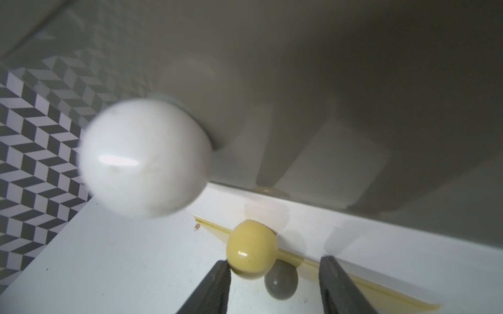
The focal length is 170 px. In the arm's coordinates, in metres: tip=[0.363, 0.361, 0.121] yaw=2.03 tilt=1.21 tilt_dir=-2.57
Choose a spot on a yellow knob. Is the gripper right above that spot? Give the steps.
Yellow knob: pixel (251, 248)
Where the gripper would land: (273, 265)
Gap right in the image ~ -0.009 m
Gap up in the image ~ 0.005 m
Image right, in the arm's axes = (cos(yaw), sin(yaw)) = (cos(2.03), sin(2.03)) = (-0.443, 0.896)
Image up, in the arm's axes = (-sin(yaw), cos(yaw)) = (-0.896, -0.443)
Move = gap right * image right + gap up * image up = -0.009 * (-0.443, 0.896) + 0.005 * (-0.896, -0.443) = (0.000, -0.010) m
New position = tip + move = (0.363, 0.361) + (0.000, -0.010) = (0.363, 0.351) m
Length of the move = sqrt(0.000**2 + (-0.010)**2) = 0.010 m
Lined up (within 0.02 m)? 0.010 < 0.02, so yes
